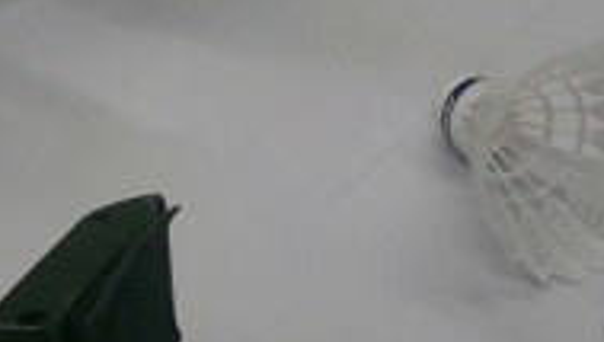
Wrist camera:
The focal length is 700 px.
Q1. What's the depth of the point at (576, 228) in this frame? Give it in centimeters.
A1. about 19.4 centimeters

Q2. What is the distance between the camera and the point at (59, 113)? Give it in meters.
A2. about 0.291 meters

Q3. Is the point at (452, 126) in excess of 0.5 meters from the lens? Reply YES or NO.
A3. NO

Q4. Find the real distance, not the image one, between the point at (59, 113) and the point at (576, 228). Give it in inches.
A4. about 8.1 inches

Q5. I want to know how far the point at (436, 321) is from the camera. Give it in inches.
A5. about 7.0 inches

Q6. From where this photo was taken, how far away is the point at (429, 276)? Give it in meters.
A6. about 0.192 meters

